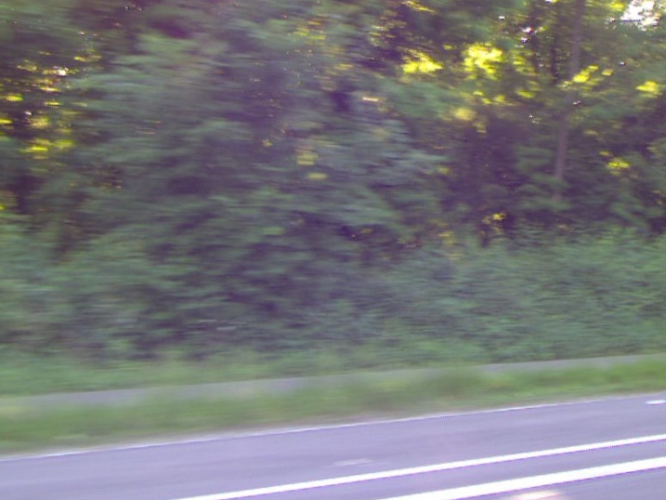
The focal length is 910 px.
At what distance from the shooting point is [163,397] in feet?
28.6

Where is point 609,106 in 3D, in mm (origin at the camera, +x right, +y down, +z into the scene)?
(6328, -3161, 20903)

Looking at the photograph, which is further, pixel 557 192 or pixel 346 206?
pixel 557 192

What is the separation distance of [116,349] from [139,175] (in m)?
2.94

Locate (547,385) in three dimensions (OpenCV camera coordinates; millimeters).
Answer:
(2477, 1495, 10630)

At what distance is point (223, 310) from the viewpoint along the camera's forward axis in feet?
43.8

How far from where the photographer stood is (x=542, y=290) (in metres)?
17.2

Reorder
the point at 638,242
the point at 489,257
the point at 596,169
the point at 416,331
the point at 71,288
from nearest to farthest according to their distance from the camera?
the point at 71,288, the point at 416,331, the point at 489,257, the point at 638,242, the point at 596,169

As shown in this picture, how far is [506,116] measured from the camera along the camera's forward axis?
80.1 feet

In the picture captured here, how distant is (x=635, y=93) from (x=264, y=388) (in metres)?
14.1

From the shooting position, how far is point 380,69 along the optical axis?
16645 millimetres

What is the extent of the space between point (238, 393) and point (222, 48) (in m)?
6.75

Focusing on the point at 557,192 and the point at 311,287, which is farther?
the point at 557,192

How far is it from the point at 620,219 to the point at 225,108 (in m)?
12.5

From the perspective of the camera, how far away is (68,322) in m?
12.6

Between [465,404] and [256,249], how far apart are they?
5378mm

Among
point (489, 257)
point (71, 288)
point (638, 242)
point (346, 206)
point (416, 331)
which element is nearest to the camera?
point (71, 288)

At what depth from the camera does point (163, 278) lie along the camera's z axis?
12.8 meters

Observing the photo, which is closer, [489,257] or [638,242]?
[489,257]

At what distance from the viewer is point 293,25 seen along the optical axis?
1411 cm

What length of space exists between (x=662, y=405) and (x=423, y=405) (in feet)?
7.83

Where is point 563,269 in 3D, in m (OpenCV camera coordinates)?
(4.40, 0.37, 17.55)

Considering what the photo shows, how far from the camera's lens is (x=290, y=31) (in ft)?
41.2
